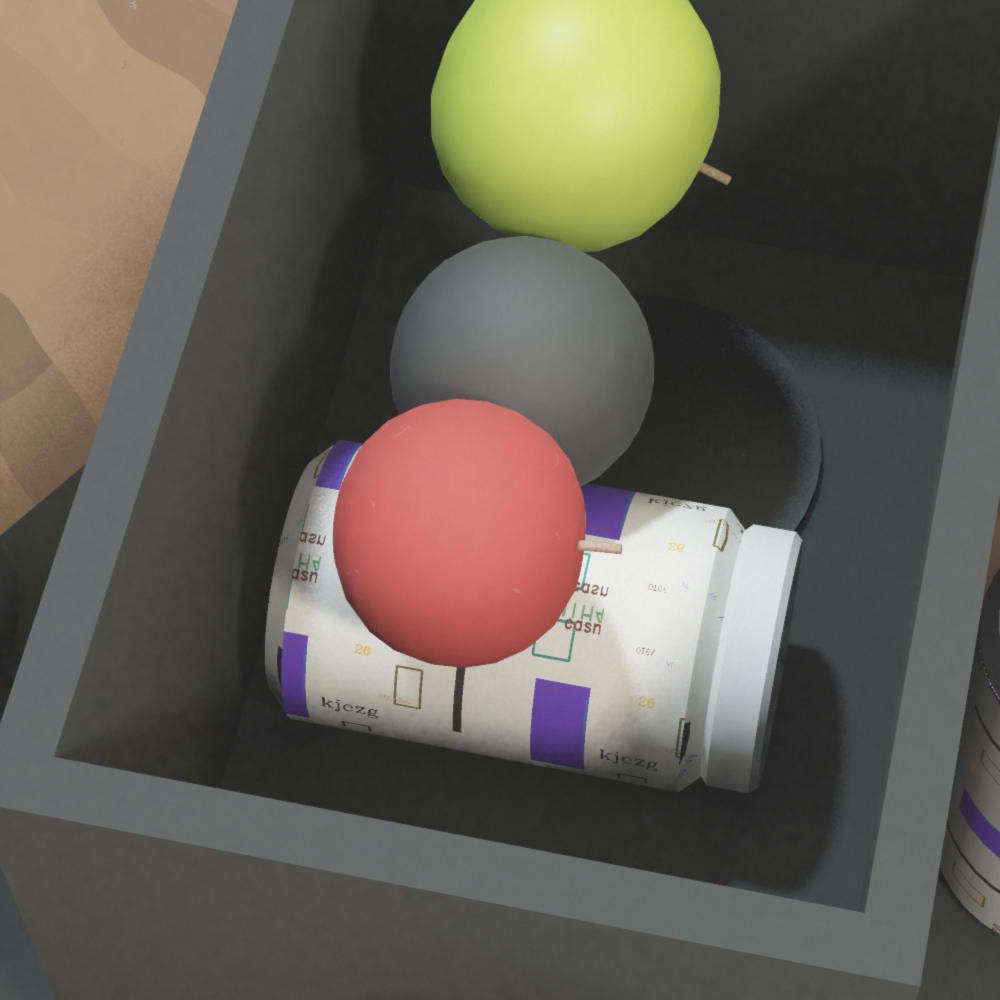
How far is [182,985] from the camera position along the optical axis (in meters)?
0.730

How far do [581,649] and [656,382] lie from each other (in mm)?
136

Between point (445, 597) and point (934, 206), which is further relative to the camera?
point (934, 206)

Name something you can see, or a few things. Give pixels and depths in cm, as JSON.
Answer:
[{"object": "jar", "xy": [595, 685], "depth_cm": 78.5}]

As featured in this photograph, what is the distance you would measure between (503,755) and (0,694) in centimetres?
14.7

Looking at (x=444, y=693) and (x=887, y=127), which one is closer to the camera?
(x=444, y=693)

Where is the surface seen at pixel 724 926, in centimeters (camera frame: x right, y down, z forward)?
(4.6, 8.7, 64.1)

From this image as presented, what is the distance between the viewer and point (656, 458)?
0.885 m

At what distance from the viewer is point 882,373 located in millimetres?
902

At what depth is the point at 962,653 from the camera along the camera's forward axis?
670 millimetres

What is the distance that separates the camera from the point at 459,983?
0.689 meters

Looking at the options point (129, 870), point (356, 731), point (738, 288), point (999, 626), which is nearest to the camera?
point (129, 870)

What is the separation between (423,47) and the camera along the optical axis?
2.882 feet

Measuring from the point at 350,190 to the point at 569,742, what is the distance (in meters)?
0.178

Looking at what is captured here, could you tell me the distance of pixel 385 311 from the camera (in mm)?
917

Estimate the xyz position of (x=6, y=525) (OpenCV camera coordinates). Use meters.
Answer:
(-0.140, 0.007, 0.890)

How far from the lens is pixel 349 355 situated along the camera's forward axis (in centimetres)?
91.0

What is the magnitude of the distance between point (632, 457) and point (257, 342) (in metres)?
0.140
